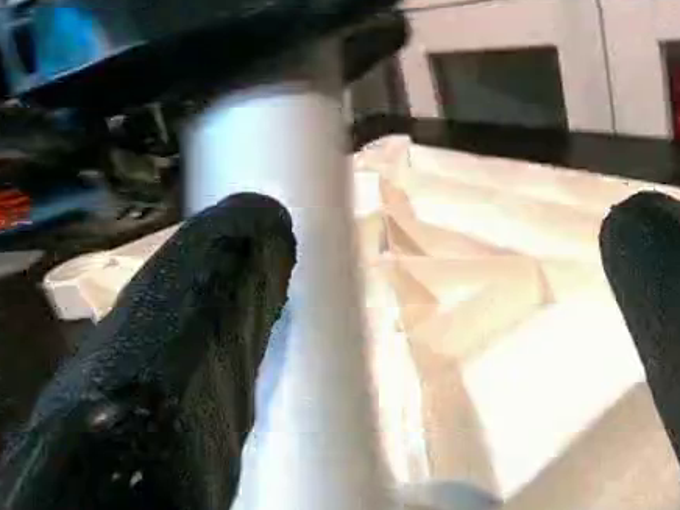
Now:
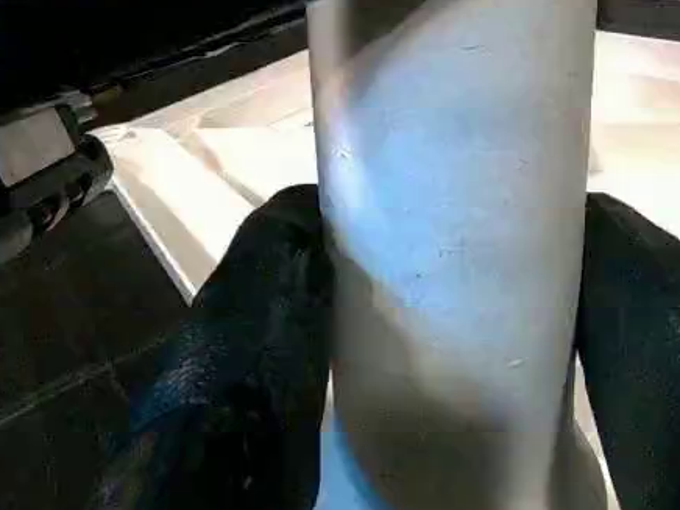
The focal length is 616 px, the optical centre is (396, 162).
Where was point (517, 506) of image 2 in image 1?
out of view
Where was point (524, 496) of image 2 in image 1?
out of view
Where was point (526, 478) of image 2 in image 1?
out of view
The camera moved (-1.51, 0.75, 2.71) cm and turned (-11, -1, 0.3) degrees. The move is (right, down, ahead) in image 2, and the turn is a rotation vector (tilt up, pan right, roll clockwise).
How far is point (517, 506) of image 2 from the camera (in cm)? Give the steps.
Same point in image 1: out of view, so can't triangulate
Estimated depth ≈ 9.2 cm
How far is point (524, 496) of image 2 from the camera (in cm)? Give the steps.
Same point in image 1: out of view, so can't triangulate
Estimated depth ≈ 9.3 cm
